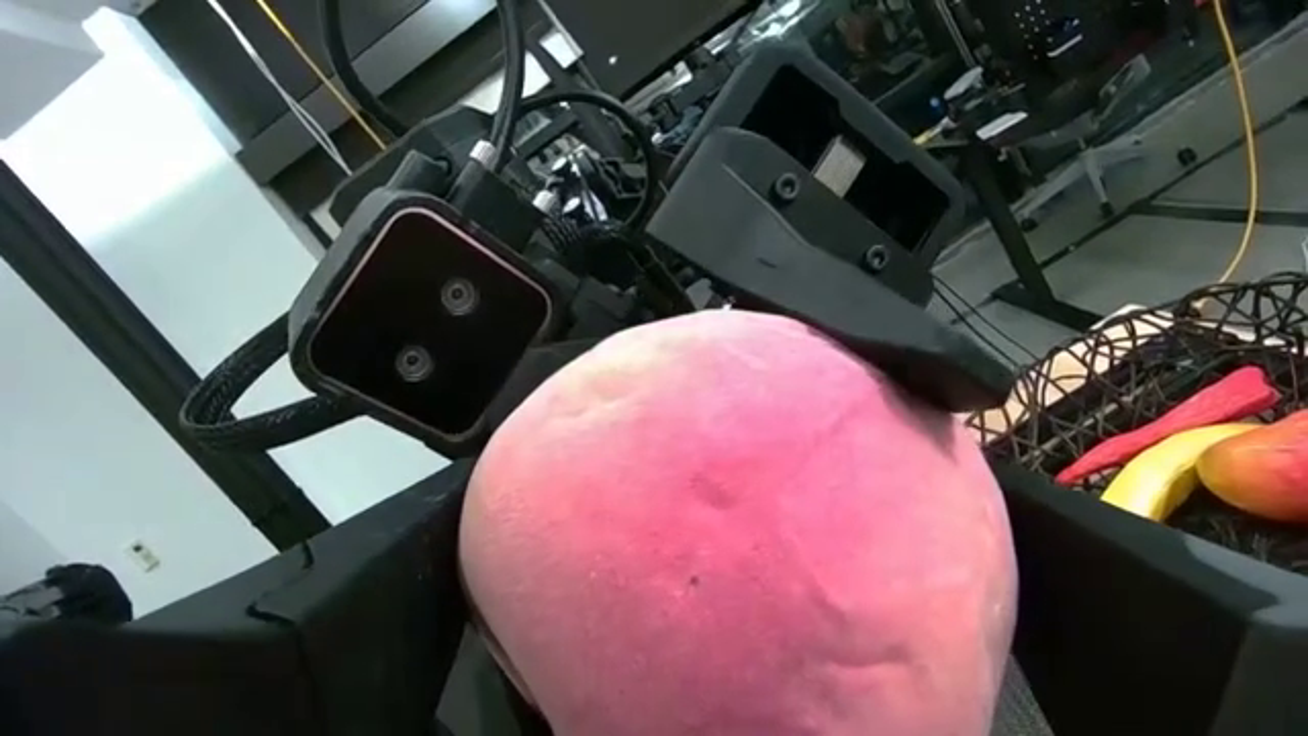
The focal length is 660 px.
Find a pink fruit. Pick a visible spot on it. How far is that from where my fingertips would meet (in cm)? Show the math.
Where the fingertips would meet: at (731, 480), depth ≈ 10.9 cm
Pink fruit: at (738, 544), depth ≈ 7.1 cm
Forward = object depth - fingertip depth = 7.1 - 10.9 = -3.8 cm
Right of the fingertips ≈ -0.3 cm
Down from the fingertips ≈ 0.0 cm
Distance = sqrt(forward^2 + right^2 + down^2) = sqrt((-3.8)^2 + (-0.3)^2 + 0.0^2) = 3.8 cm
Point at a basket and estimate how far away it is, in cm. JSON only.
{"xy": [1118, 375], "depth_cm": 57.3}
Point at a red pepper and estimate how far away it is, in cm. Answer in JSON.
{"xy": [1241, 395], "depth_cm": 44.6}
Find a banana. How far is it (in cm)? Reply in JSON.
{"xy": [1155, 481], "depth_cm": 43.9}
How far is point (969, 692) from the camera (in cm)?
7.1
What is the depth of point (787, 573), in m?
0.070
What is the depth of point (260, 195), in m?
3.220
